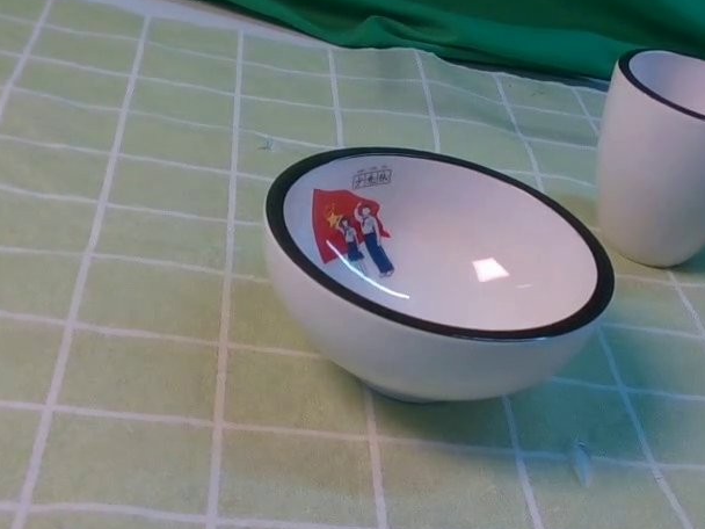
Any idea how wide the bowl at (443, 277) is? -> About 11.1 centimetres.
Please estimate how far the cup at (696, 123) lies from the bowl at (443, 277). -> About 11.9 centimetres.
